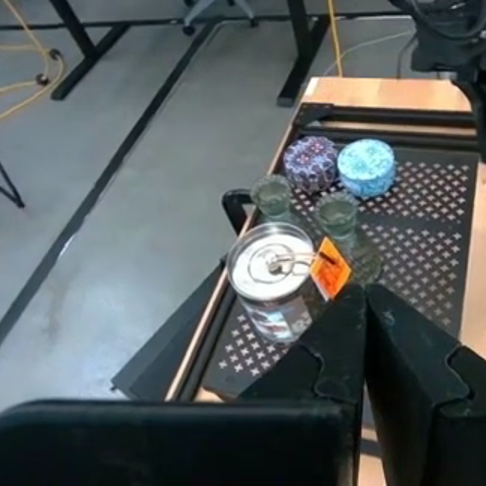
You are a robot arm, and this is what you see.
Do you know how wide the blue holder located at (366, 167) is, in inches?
2.4 inches.
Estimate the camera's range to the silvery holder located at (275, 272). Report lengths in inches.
15.6 inches.
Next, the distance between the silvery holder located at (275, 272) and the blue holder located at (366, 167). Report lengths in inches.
7.2 inches.
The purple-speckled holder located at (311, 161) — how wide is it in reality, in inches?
2.3 inches.
